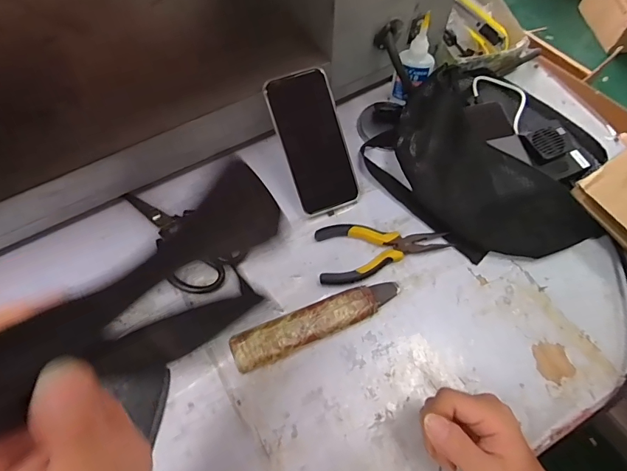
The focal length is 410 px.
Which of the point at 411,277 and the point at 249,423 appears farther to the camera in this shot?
the point at 411,277

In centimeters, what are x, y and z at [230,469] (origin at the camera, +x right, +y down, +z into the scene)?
(-8.0, 22.5, 39.7)

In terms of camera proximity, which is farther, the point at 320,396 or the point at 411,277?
the point at 411,277

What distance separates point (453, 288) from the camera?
18.60 inches

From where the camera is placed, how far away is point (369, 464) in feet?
1.309

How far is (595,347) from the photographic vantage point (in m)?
0.444

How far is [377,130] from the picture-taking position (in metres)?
0.557

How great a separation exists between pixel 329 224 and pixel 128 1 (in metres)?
0.378

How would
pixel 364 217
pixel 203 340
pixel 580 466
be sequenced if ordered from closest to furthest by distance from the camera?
pixel 203 340 < pixel 364 217 < pixel 580 466

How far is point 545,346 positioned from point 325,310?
237 mm

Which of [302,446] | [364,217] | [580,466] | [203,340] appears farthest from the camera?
[580,466]

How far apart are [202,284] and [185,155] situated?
15.2 cm

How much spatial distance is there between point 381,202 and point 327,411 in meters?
0.249

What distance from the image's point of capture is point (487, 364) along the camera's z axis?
1.432 feet

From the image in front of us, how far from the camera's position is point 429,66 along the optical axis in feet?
1.710

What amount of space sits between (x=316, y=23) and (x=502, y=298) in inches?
14.76

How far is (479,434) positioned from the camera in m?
0.339

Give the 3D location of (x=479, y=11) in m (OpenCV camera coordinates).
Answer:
(0.242, -0.327, 0.605)

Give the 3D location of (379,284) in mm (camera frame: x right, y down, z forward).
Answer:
(74, 55, 465)

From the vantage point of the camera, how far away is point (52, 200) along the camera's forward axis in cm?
44.7

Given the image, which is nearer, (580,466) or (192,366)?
(192,366)

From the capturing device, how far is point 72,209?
0.462 metres

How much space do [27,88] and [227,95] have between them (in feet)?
0.722
